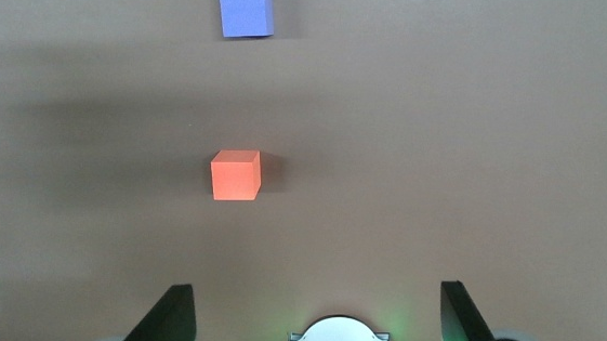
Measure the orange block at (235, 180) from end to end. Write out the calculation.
Physical span ~ 7.5 cm
Opposite edges: (235, 151), (235, 199)
Apparent span = 199 - 151 = 48 px
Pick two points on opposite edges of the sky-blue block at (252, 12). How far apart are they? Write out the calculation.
Physical span ~ 6.8 cm
Opposite edges: (221, 14), (272, 12)
Apparent span = sqrt((272 - 221)**2 + (14 - 12)**2) = 51 px
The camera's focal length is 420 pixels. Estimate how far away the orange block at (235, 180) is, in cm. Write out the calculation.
Distance from the camera = focal length * physical span / apparent span = 420 * 7.5 / 48 = 65.6 cm
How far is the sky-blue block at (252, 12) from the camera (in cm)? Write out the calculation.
Distance from the camera = focal length * physical span / apparent span = 420 * 6.8 / 51 = 56.0 cm
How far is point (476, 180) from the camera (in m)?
0.683
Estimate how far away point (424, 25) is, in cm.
61.7
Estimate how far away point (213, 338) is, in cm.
76.9
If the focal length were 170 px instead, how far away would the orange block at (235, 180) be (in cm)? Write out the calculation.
Distance from the camera = focal length * physical span / apparent span = 170 * 7.5 / 48 = 26.6 cm
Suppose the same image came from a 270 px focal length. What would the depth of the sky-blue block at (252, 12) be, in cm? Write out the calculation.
Distance from the camera = focal length * physical span / apparent span = 270 * 6.8 / 51 = 36.0 cm
